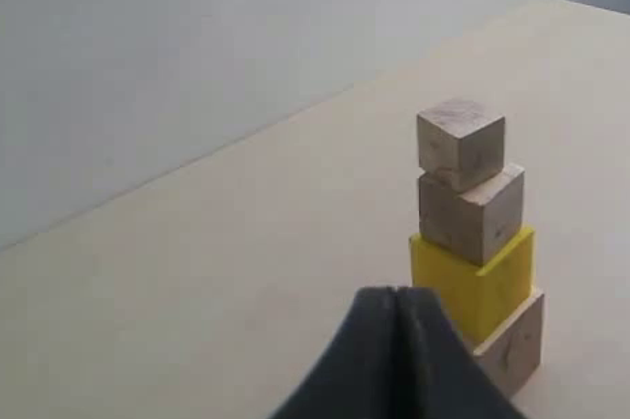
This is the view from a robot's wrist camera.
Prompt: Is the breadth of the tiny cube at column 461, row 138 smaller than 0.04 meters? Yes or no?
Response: No.

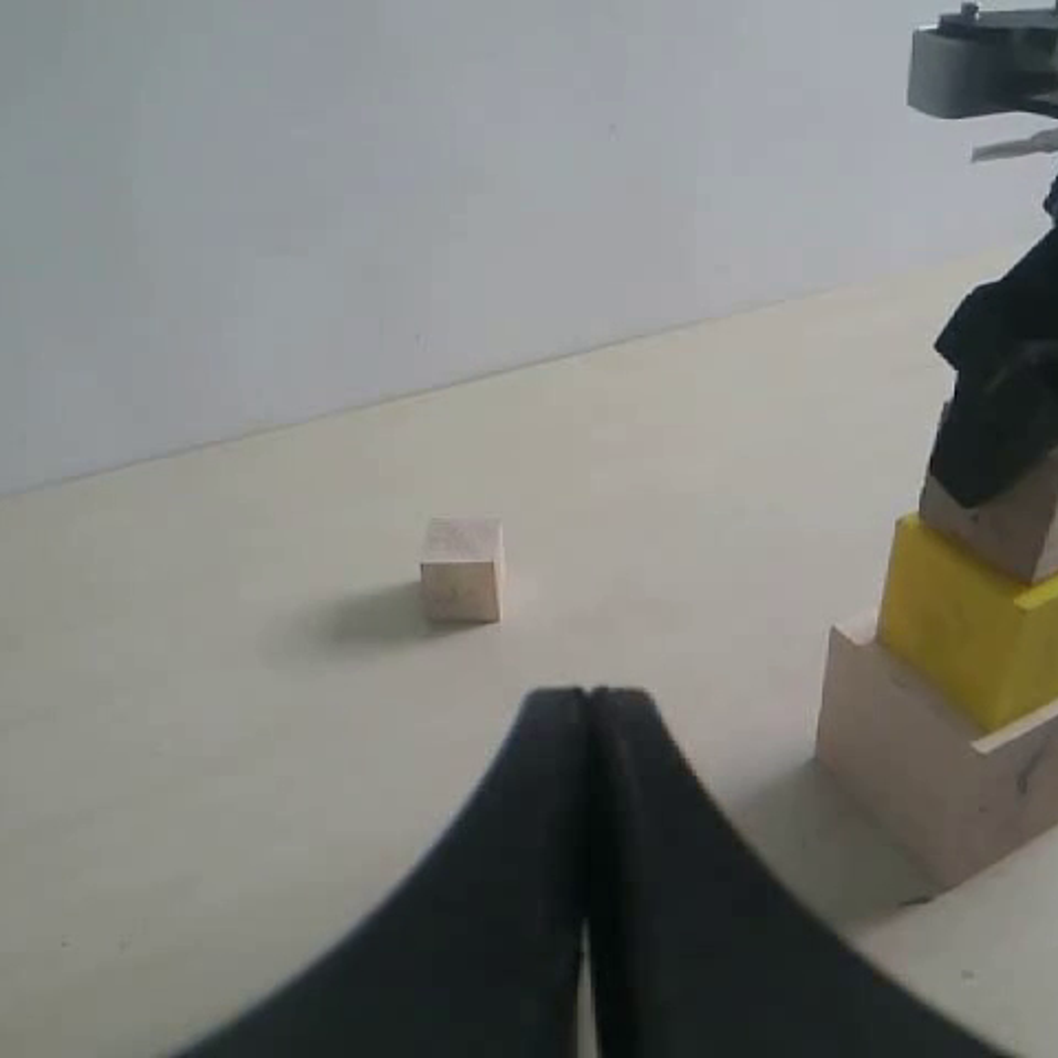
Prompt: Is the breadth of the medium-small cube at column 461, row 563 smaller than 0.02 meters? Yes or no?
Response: No.

